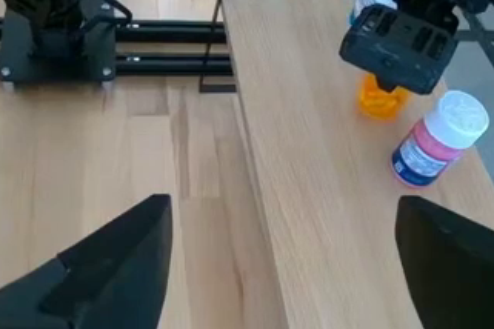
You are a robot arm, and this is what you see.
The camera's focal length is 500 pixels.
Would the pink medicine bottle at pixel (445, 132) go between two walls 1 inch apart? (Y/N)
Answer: N
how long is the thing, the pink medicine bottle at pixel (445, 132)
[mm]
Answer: 80 millimetres
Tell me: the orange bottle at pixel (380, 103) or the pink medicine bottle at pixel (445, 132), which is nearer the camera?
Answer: the pink medicine bottle
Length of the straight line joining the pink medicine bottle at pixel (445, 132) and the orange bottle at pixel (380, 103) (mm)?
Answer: 74 millimetres
